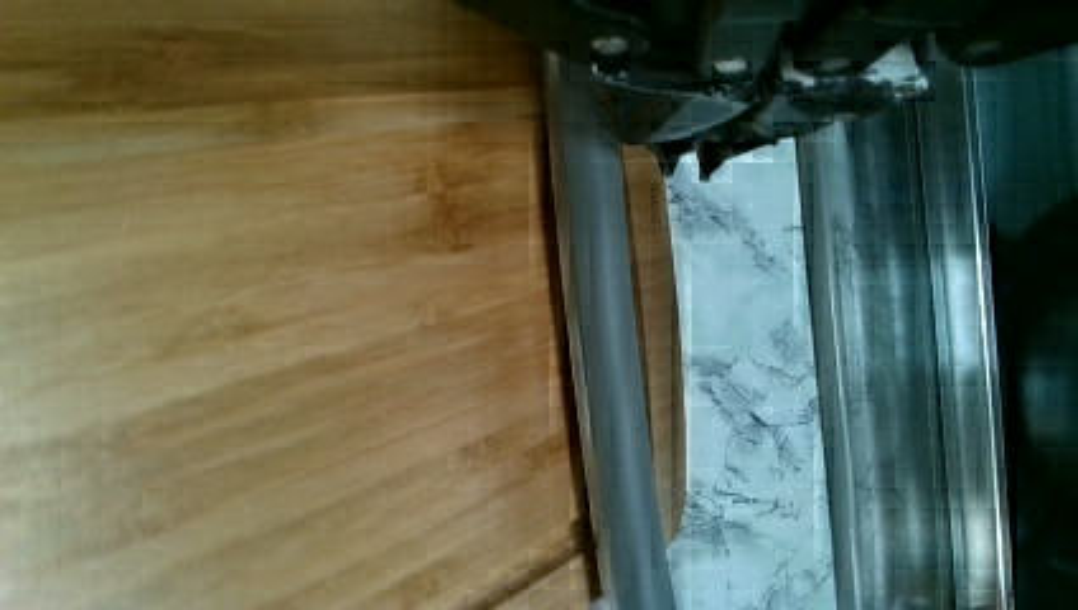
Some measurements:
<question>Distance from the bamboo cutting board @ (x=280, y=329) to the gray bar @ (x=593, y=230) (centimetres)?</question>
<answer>7.6</answer>
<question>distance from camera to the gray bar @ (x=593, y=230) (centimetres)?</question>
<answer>19.0</answer>
